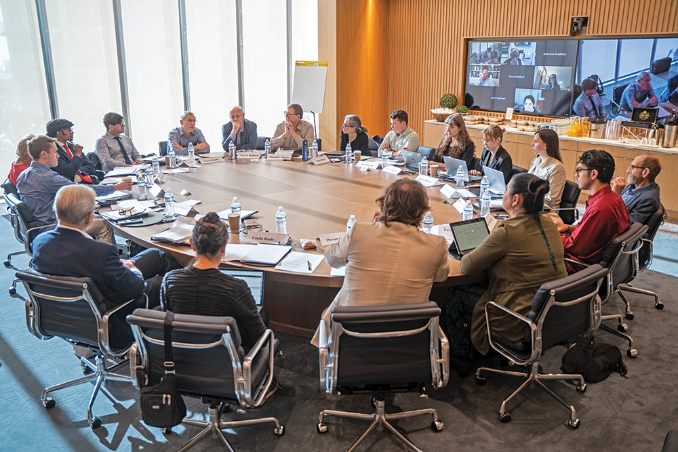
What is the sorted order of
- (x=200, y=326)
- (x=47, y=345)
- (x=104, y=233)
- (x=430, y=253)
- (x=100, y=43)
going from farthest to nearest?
1. (x=100, y=43)
2. (x=104, y=233)
3. (x=47, y=345)
4. (x=430, y=253)
5. (x=200, y=326)

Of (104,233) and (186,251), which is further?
(104,233)

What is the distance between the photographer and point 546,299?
2566 millimetres

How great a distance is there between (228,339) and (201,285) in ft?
1.05

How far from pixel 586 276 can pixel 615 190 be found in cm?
244

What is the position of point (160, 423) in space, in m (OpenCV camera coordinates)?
(-0.79, 0.88, 2.30)

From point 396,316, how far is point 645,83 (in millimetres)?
6406

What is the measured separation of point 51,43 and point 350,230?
6.61 meters

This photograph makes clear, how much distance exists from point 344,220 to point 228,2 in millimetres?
6281

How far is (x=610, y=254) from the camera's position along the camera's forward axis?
3.29 metres

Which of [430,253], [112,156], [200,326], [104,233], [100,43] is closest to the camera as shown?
[200,326]

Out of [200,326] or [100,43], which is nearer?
[200,326]

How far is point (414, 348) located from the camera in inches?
93.6

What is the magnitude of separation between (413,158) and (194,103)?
183 inches

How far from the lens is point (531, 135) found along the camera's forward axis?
24.6 ft

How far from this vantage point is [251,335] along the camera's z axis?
8.22ft

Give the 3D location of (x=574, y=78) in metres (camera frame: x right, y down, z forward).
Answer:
(3.39, -2.13, 7.45)

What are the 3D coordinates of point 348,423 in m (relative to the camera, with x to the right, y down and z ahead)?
(0.06, 1.12, 2.92)

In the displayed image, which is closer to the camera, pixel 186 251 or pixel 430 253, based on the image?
pixel 430 253

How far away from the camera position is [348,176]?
571 cm

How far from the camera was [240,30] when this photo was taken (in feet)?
29.4

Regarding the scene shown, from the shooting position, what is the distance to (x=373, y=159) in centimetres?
643

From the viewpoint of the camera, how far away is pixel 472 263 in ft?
9.49
